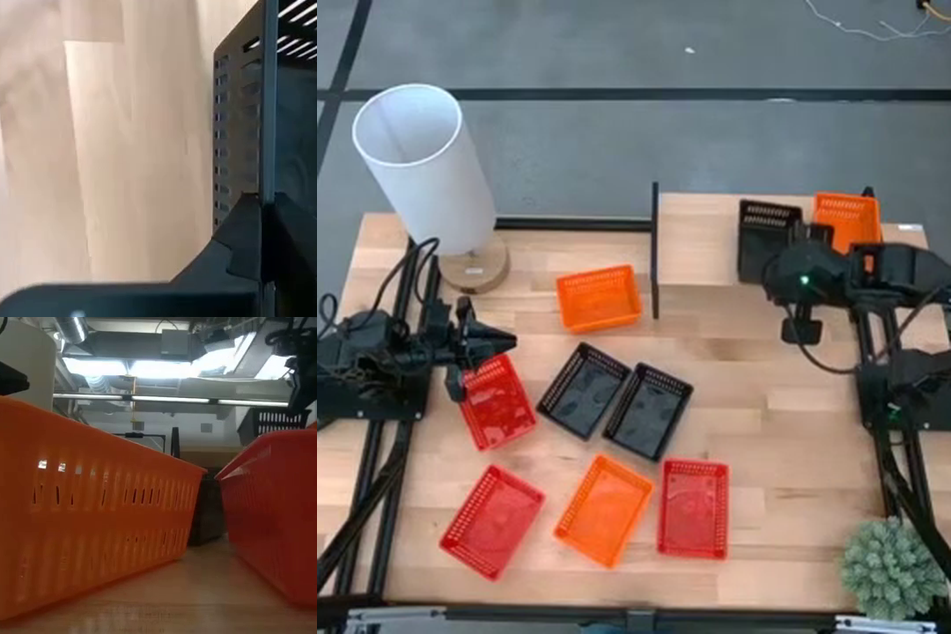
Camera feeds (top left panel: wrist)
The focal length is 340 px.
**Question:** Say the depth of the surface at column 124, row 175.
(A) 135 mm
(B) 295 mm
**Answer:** B

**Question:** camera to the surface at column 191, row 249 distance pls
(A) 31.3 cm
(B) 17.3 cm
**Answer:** A

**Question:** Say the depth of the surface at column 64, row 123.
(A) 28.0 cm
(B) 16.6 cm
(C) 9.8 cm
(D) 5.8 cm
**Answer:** A

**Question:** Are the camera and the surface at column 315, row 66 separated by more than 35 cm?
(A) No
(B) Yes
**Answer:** A

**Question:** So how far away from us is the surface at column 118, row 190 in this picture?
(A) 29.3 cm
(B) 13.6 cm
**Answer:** A

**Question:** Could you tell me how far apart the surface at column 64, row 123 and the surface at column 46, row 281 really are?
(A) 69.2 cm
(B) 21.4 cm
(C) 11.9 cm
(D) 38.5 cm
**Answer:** C

